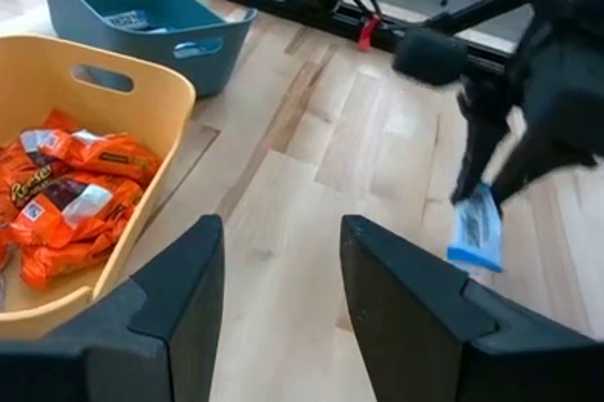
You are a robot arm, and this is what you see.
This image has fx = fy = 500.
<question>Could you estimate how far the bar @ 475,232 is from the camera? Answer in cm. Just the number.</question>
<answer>31.5</answer>
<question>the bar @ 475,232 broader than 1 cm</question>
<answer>Yes</answer>
